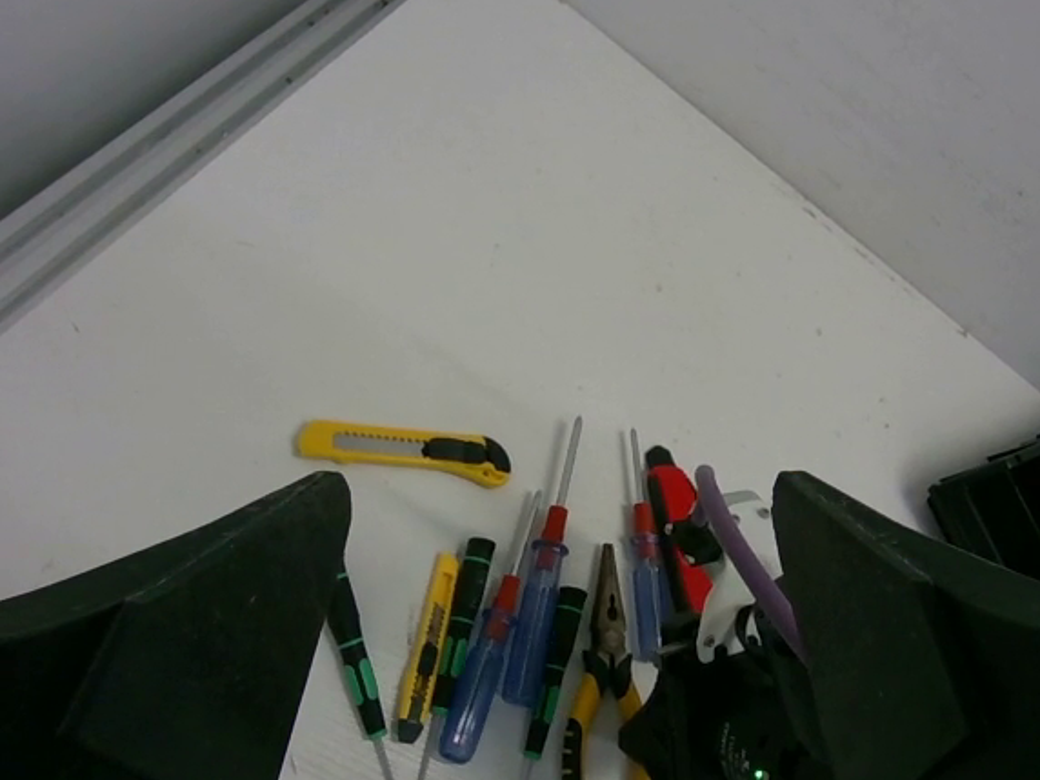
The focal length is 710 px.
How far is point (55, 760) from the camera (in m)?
0.069
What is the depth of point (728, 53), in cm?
67.5
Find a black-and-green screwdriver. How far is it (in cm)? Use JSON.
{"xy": [346, 615], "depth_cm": 36.6}
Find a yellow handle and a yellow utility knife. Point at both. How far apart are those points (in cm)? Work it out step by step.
Yellow handle: at (419, 684), depth ≈ 37.3 cm
Yellow utility knife: at (475, 457), depth ≈ 43.3 cm
Gap across the image ≈ 11.8 cm
Depth gap = 43.3 - 37.3 = 6.0 cm
Total distance = sqrt(gap across the image^2 + depth gap^2) = sqrt(11.8^2 + 6.0^2) = 13.2 cm
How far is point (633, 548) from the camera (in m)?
0.474
